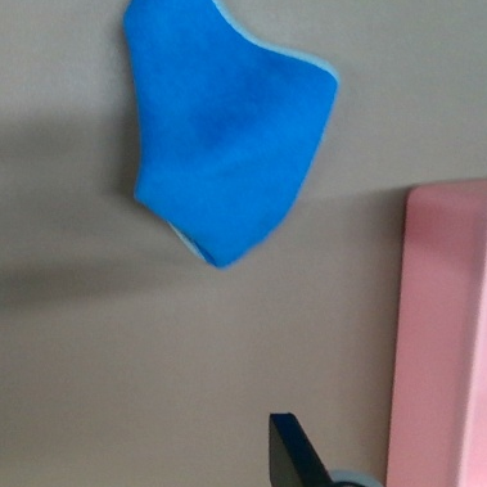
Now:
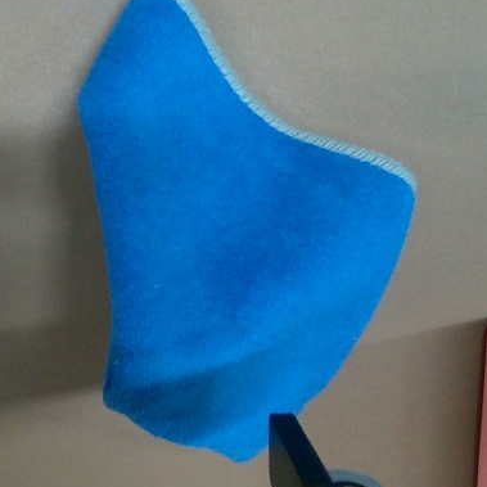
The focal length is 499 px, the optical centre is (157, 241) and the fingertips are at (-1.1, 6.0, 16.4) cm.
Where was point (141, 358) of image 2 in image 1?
[156, 163]
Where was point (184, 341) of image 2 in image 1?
[181, 156]
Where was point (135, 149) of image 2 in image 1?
[156, 47]
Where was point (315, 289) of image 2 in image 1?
[265, 137]
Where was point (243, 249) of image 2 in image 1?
[220, 111]
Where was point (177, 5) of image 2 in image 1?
out of view
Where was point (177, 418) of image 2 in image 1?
[178, 205]
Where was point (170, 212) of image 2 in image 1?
[176, 85]
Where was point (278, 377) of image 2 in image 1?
[243, 197]
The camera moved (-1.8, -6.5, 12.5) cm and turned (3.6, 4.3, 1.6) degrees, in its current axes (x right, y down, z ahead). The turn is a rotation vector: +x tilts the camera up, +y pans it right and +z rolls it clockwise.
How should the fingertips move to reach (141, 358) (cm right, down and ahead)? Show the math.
Match in image 1: (156, 163)
Lens distortion: small
With the camera's turn undone = (156, 163) rotated by (-3.6, -4.3, -1.6) degrees = (117, 195)
Disparity in y = 195 - 358 = -163 px
Pixels from centre = 195 - 241 = -46 px
Depth = (focal length * move down - pixels from centre * move ahead) / disparity = (499 * (-6.5) - (-46) * 12.5) / (-163) = (-3243.5 - (-575)) / (-163) = -2668.5 / (-163) = 16.4 cm
Right of the camera = (x - centre x) * depth / focal length = (141 - 157) * 16.4 / 499 = -0.5 cm
Down from the camera = (y - centre y) * depth / focal length = (358 - 241) * 16.4 / 499 = 3.8 cm
From the fingertips = (right, down, depth) - fingertips = (-0.5, 3.8, 16.4) - (-1.1, 6.0, 16.4) = (0.6, -2.2, 0.0) cm
If I closed now, would that point be between the fingertips? no
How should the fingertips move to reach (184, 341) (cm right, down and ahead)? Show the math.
Match in image 1: (181, 156)
Lens distortion: small
With the camera's turn undone = (181, 156) rotated by (-3.6, -4.3, -1.6) degrees = (142, 188)
Disparity in y = 188 - 341 = -153 px
Pixels from centre = 188 - 241 = -53 px
Depth = (focal length * move down - pixels from centre * move ahead) / disparity = (499 * (-6.5) - (-53) * 12.5) / (-153) = (-3243.5 - (-662.5)) / (-153) = -2581 / (-153) = 16.9 cm
Right of the camera = (x - centre x) * depth / focal length = (184 - 157) * 16.9 / 499 = 0.9 cm
Down from the camera = (y - centre y) * depth / focal length = (341 - 241) * 16.9 / 499 = 3.4 cm
From the fingertips = (right, down, depth) - fingertips = (0.9, 3.4, 16.9) - (-1.1, 6.0, 16.4) = (2.0, -2.6, 0.5) cm
If I closed now, would that point be between the fingertips? no
